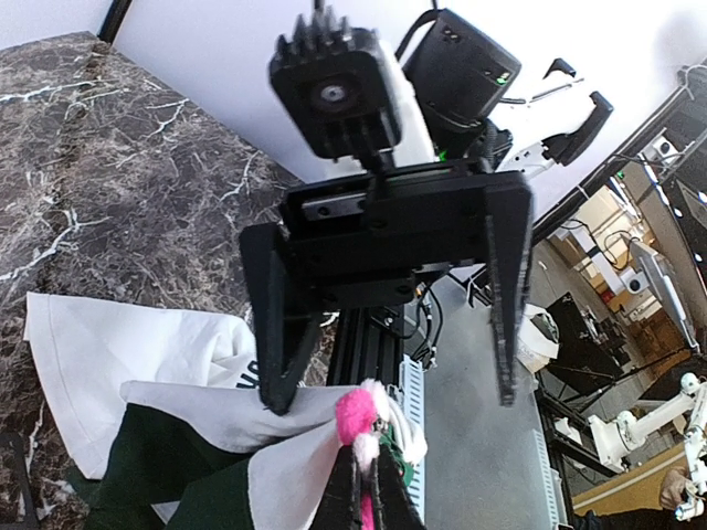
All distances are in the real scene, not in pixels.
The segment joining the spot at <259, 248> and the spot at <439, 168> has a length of 0.09 m.
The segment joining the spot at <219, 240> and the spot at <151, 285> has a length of 0.13 m.
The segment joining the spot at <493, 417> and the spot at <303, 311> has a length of 0.57 m.
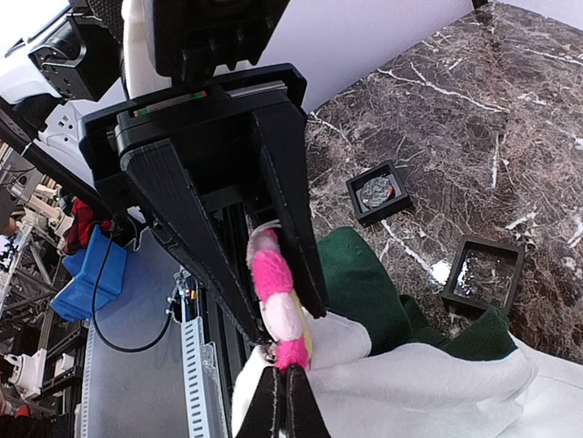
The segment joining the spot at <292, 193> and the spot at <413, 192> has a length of 0.30 m.
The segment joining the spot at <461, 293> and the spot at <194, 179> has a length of 0.27 m.
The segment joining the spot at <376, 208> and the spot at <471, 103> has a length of 0.22 m.
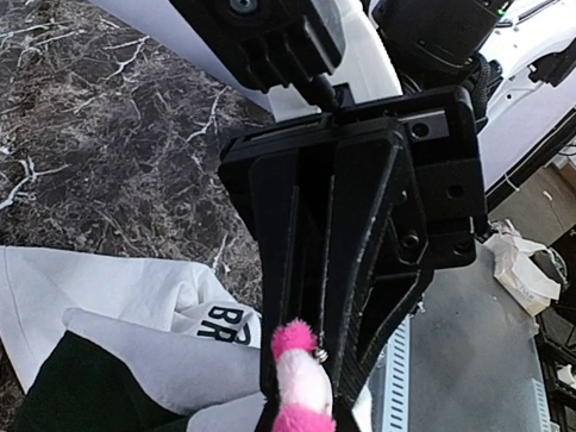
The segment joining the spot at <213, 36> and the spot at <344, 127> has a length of 0.06 m.
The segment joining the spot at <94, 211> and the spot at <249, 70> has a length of 0.31 m.
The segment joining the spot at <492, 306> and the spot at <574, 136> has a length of 0.36 m.
